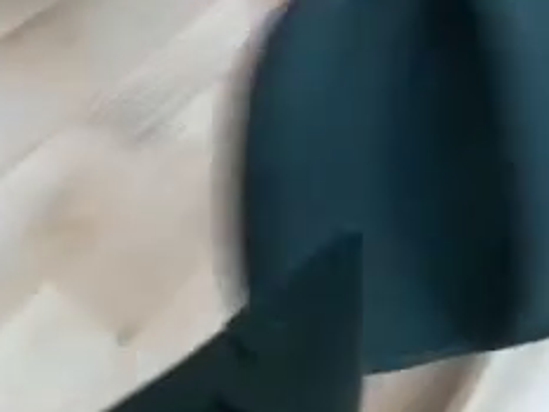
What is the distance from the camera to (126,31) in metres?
0.395

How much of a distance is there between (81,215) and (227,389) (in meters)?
0.317

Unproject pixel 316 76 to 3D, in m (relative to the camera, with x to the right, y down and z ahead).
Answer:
(0.009, -0.025, 0.149)

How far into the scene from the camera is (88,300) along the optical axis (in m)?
0.370

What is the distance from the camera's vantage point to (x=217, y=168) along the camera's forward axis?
1.349ft

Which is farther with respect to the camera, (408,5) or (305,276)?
(408,5)

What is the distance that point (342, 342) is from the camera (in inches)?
3.31

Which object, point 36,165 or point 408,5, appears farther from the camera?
point 36,165

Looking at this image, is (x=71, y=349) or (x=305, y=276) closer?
(x=305, y=276)

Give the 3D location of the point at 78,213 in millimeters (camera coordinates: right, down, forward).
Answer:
(-87, 2, 372)

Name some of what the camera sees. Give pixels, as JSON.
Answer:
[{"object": "slide", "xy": [472, 156]}]

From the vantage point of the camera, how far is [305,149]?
14.7 cm

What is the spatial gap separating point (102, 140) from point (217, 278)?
0.293 ft

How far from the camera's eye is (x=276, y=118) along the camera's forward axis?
146mm

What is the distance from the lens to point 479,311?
15.5 cm

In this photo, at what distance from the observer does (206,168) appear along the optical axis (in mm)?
407

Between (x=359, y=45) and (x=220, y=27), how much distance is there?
0.923 feet
